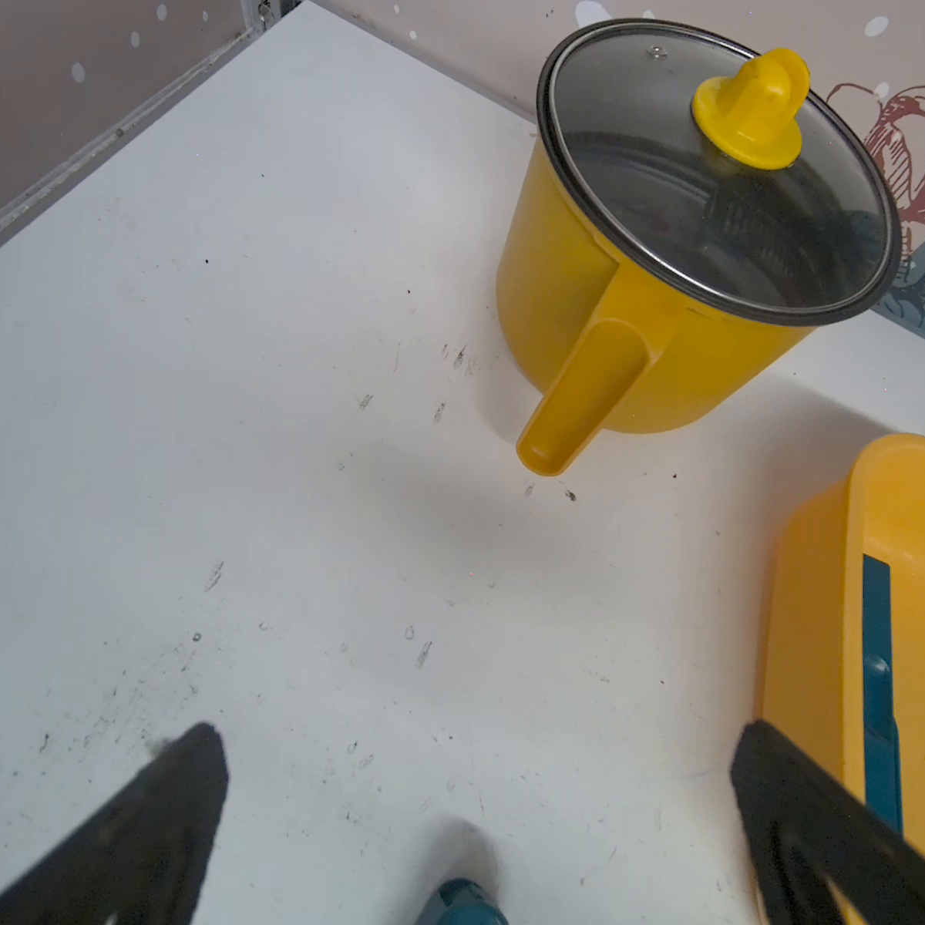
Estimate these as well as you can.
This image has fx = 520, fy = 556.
Can you confirm the handle at pixel (637, 316) lies to the right of the end effector? Reply YES or NO.
YES
Can you confirm the yellow knob at pixel (745, 107) lies to the right of the end effector? Reply YES or NO.
YES
how far forward along the tool axis is the handle at pixel (637, 316) relative to the finger tips
Answer in cm. Reply in plain English.
13 cm.
How far off is the yellow knob at pixel (745, 107) from whoever took this picture? Answer in cm. Reply in plain English.
The yellow knob at pixel (745, 107) sits about 20 cm away.
Homework: given the wrist camera view, must the robot's hand move up or down to point directly at the handle at pixel (637, 316)? Reply in plain English.
Go up.
